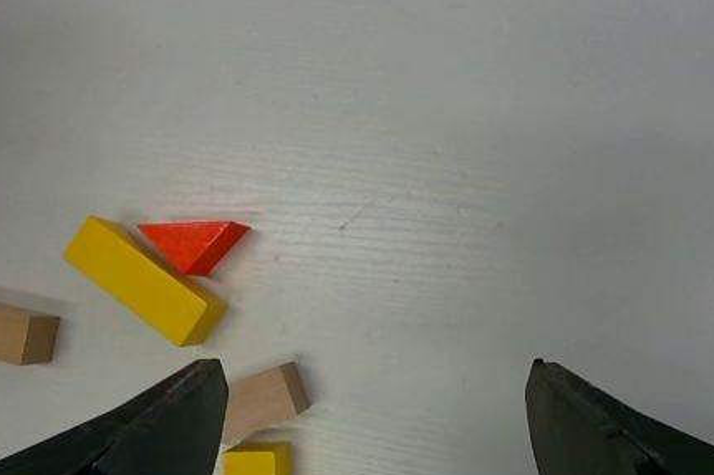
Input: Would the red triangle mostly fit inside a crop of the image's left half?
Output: Yes
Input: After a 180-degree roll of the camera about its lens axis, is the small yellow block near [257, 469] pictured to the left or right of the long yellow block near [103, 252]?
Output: Left
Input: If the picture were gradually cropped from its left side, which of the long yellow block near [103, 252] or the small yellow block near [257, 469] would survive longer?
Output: The small yellow block
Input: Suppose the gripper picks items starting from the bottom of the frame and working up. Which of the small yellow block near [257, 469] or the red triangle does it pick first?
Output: The small yellow block
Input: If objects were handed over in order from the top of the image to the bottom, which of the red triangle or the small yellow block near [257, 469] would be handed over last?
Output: The small yellow block
